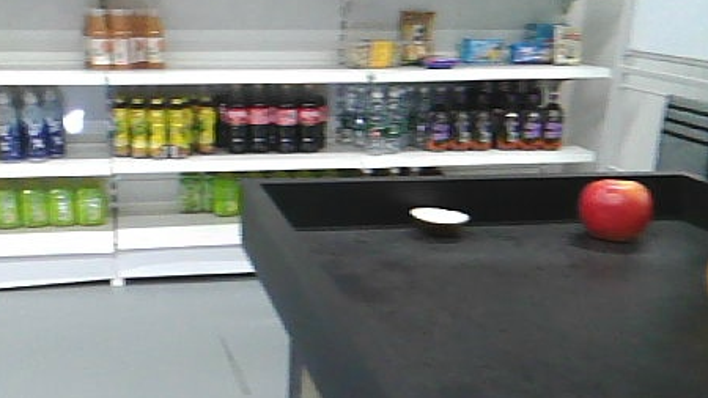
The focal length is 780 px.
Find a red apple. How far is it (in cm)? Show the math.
Pixel: (614, 205)
Edges: (615, 180), (615, 241)
Apparent span = 241 − 180 = 61 px
Actual span ≈ 8.7 cm
Depth = focal length × actual span / apparent span = 780 × 8.7 / 61 = 111.2 cm
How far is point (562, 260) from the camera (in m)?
1.043
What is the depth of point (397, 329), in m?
0.827
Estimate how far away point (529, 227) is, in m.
1.172
